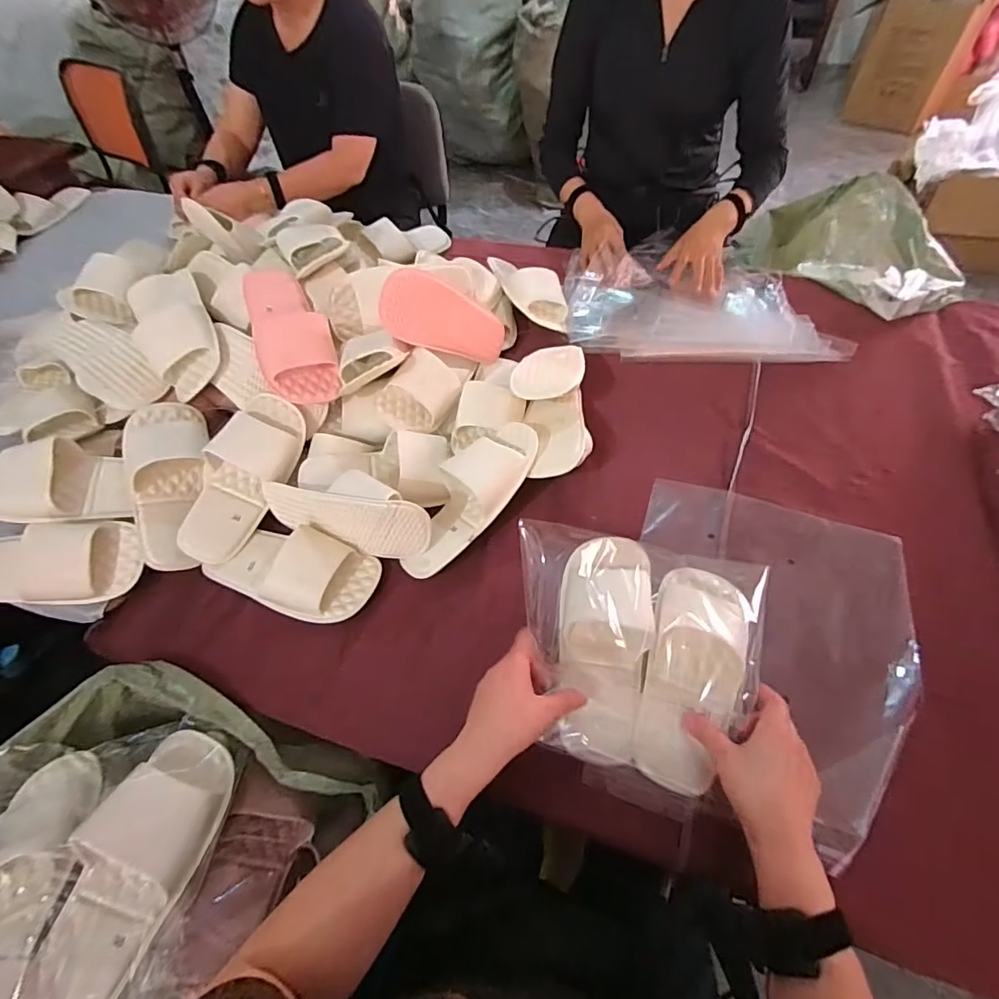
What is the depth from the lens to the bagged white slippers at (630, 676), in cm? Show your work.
Edges: (666, 550), (666, 790)
Physical size parallel to the image plane ≈ 25.9 cm
Size in the image = 790 − 550 = 240 px
Focal length ≈ 510 px
Depth = focal length × physical size / size in the image = 510 × 25.9 / 240 = 55.0 cm
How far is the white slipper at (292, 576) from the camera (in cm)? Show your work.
Edges: (203, 572), (382, 567)
Physical size parallel to the image plane ≈ 21.7 cm
Size in the image = √((382 − 203)² + (572 − 567)²) = 179 px
Depth = focal length × physical size / size in the image = 510 × 21.7 / 179 = 61.8 cm
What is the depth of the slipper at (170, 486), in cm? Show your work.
Edges: (168, 401), (154, 570)
Physical size parallel to the image plane ≈ 22.5 cm
Size in the image = √((168 − 154)² + (570 − 401)²) = 170 px
Depth = focal length × physical size / size in the image = 510 × 22.5 / 170 = 67.5 cm
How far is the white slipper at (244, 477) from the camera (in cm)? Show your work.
Edges: (288, 403), (186, 555)
Physical size parallel to the image plane ≈ 24.6 cm
Size in the image = √((288 − 186)² + (555 − 403)²) = 183 px
Depth = focal length × physical size / size in the image = 510 × 24.6 / 183 = 68.6 cm
